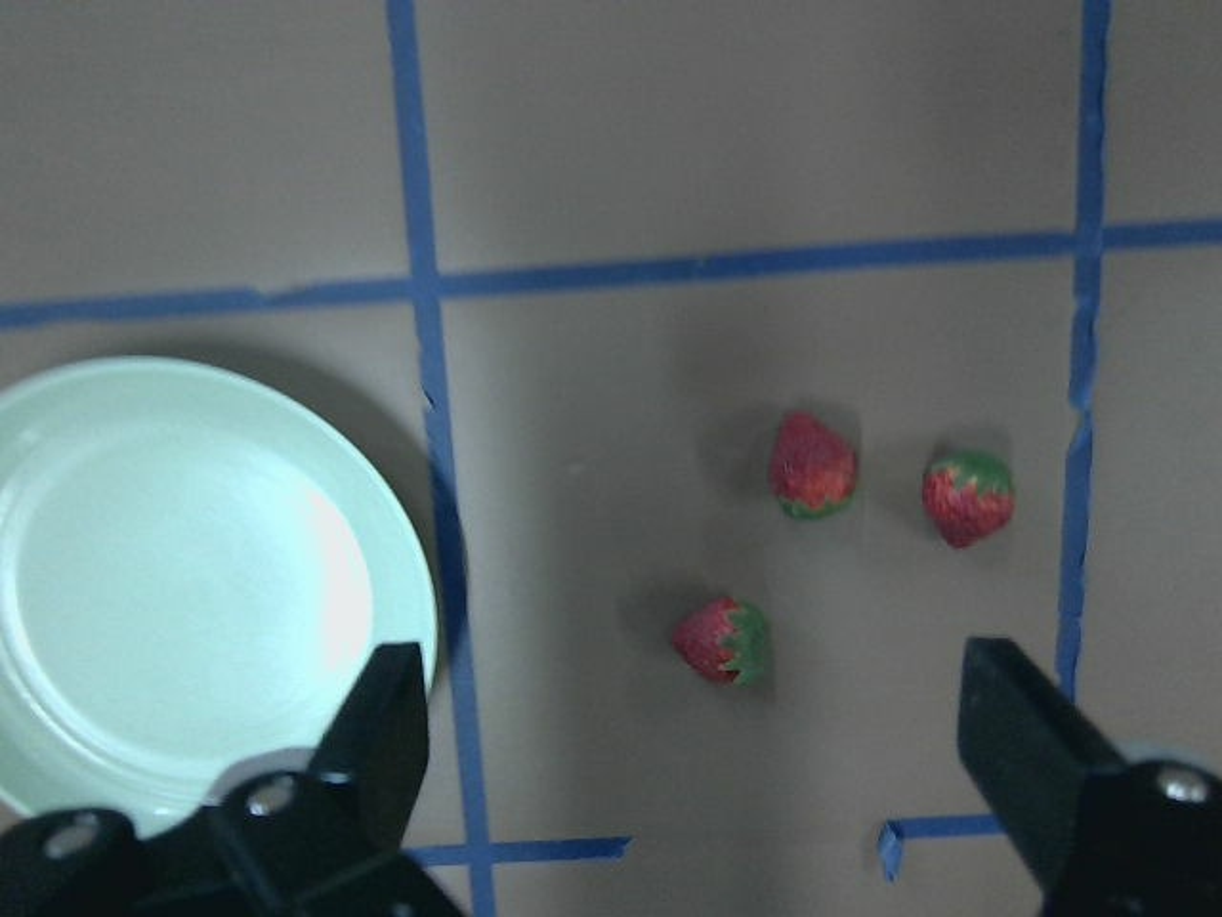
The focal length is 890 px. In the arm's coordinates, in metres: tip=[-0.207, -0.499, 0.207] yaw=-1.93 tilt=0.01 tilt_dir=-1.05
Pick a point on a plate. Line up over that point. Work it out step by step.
Plate: at (210, 562)
Going straight down, the gripper lands at: (664, 464)
Gap right in the picture ≈ -0.173 m
Gap up in the picture ≈ -0.035 m
Picture right, in the arm's axes = (cos(yaw), sin(yaw)) = (cos(-1.93), sin(-1.93)) = (-0.352, -0.936)
Picture up, in the arm's axes = (-sin(yaw), cos(yaw)) = (0.936, -0.352)
Move = gap right × picture right + gap up × picture up = -0.173 × (-0.352, -0.936) + (-0.035) × (0.936, -0.352) = (0.028, 0.174) m
New position = tip + move = (-0.207, -0.499) + (0.028, 0.174) = (-0.179, -0.325) m
Distance to move = √(0.028² + 0.174²) = 0.176 m
Lined up before the move (within 0.02 m)? 0.176 ≥ 0.02, so no
